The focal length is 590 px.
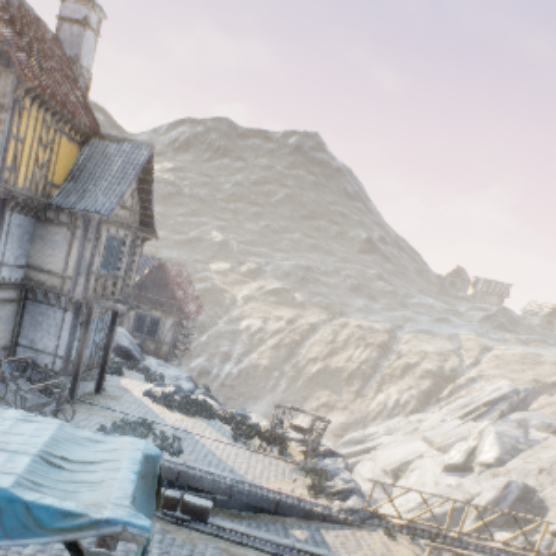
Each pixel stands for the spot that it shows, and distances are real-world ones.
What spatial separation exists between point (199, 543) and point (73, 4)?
20420 millimetres

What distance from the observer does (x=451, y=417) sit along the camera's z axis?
52113 mm

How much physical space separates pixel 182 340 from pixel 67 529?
32524 mm

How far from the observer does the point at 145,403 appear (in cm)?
2445

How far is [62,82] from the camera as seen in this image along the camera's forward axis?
810 inches

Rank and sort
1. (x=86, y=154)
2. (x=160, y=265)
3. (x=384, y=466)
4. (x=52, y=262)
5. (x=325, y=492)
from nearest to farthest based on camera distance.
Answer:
(x=325, y=492) < (x=52, y=262) < (x=86, y=154) < (x=160, y=265) < (x=384, y=466)

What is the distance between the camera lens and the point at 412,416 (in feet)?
196

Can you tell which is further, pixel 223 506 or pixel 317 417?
pixel 317 417

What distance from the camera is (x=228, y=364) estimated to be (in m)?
65.1

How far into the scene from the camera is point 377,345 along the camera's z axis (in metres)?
73.4

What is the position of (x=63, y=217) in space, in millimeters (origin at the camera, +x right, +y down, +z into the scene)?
(-7614, -2068, 20680)

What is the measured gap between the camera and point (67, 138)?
20855mm

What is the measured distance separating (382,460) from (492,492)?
13.4 metres

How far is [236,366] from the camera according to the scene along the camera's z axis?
213ft

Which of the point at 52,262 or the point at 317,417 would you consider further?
the point at 317,417

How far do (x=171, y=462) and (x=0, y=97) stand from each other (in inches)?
459

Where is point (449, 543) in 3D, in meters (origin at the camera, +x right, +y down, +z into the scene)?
(5.00, 7.90, 17.37)

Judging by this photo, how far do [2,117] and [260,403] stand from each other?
4754 centimetres

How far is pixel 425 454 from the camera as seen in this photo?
4745cm

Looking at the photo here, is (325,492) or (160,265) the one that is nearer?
(325,492)

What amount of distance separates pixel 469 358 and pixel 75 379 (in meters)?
62.7

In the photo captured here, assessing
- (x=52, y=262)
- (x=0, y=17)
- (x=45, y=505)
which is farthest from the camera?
(x=52, y=262)

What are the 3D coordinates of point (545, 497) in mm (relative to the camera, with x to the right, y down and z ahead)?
(15865, 13416, 36699)
